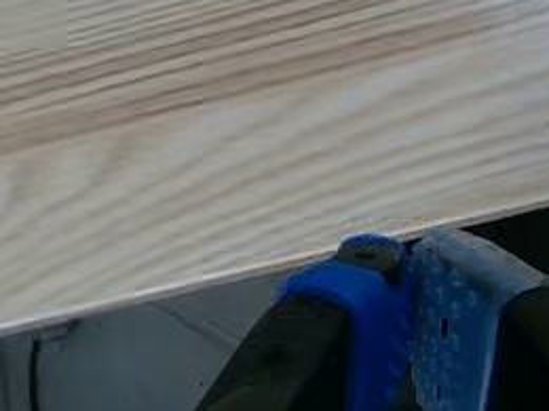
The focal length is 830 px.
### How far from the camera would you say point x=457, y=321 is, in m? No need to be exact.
0.11

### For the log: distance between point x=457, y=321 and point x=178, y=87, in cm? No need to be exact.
9

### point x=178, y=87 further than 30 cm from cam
nope

